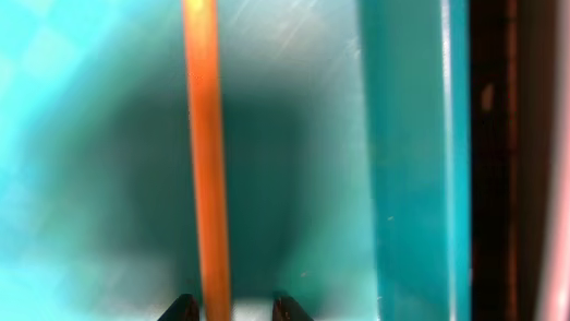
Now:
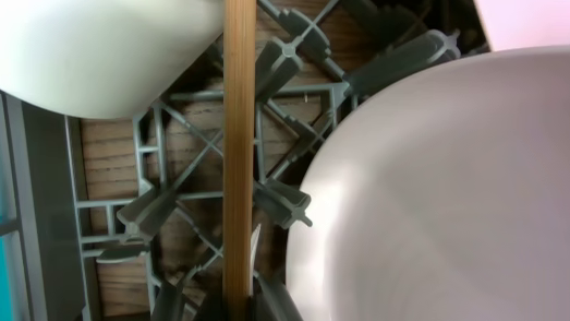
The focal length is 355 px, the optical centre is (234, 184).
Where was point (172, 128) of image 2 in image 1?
out of view
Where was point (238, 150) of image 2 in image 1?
moved
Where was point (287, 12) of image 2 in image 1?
out of view
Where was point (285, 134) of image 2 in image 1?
out of view
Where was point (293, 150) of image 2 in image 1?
out of view
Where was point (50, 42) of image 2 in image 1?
out of view
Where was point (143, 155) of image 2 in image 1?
out of view
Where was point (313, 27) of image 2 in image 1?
out of view
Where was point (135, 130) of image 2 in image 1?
out of view
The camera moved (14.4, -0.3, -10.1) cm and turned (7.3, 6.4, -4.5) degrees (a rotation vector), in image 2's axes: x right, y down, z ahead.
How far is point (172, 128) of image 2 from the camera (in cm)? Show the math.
In image 1: out of view, so can't triangulate
Depth by eye ≈ 18.9 cm
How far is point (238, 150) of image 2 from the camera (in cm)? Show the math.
In image 1: it moved, so can't triangulate
Depth by eye ≈ 8.1 cm
